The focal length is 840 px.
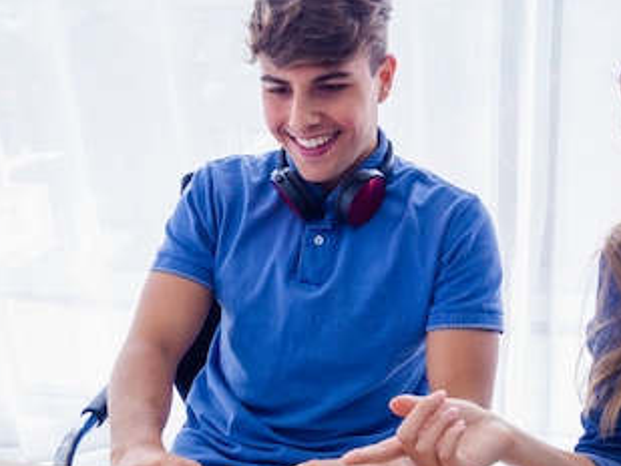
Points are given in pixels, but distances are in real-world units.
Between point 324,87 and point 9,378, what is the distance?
157 cm

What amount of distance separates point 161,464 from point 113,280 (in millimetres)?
1305

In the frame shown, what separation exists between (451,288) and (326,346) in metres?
0.21

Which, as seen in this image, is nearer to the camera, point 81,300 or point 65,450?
point 65,450

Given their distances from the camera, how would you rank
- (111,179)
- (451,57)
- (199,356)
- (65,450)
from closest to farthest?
(65,450) → (199,356) → (451,57) → (111,179)

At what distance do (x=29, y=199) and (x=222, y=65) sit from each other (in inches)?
26.2

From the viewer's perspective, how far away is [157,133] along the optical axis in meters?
2.05

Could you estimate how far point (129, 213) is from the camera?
2.16 meters

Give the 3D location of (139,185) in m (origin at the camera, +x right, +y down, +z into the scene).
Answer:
(-0.40, -0.11, 2.13)

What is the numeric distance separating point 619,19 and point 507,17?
22 cm

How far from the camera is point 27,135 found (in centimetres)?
221

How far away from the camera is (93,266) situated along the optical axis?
2.25 m

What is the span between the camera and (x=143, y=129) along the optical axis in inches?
81.2

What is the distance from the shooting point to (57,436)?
8.04 ft

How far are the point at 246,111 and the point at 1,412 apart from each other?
1189 mm

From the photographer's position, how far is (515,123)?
5.70 feet

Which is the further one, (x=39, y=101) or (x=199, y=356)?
(x=39, y=101)

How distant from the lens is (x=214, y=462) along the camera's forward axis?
51.4 inches

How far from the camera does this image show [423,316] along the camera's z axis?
1.26 metres

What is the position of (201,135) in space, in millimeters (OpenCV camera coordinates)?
(-241, -219, 2015)

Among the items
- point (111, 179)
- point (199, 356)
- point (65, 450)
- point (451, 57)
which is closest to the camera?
point (65, 450)

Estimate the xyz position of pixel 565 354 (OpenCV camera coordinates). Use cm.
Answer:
(59, 28, 189)

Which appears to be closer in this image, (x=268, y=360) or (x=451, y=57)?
(x=268, y=360)
